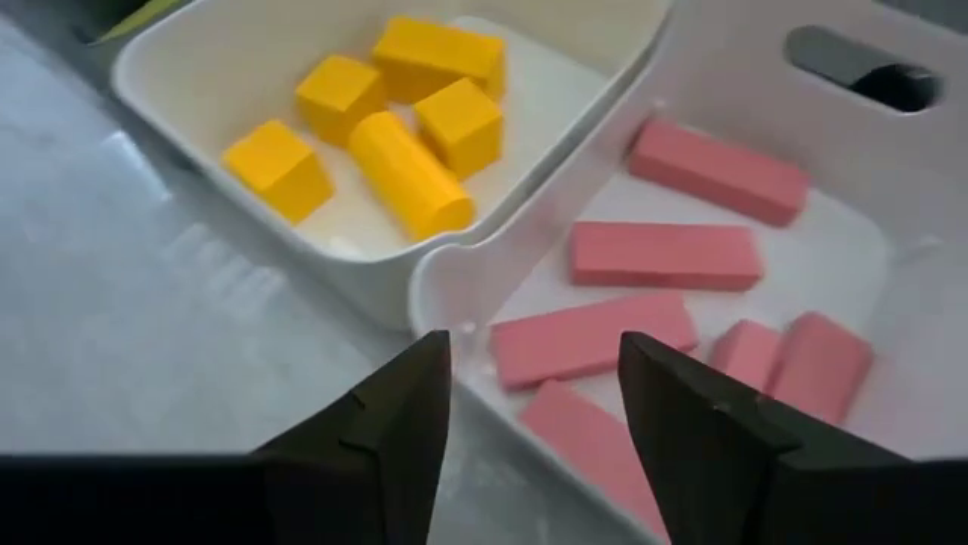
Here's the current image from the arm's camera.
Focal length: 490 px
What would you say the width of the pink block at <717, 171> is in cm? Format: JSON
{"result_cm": 2.8}

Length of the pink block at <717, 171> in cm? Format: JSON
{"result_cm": 7.7}

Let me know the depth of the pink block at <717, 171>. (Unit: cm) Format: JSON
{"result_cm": 22.3}

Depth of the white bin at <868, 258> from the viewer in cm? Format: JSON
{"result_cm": 21.7}

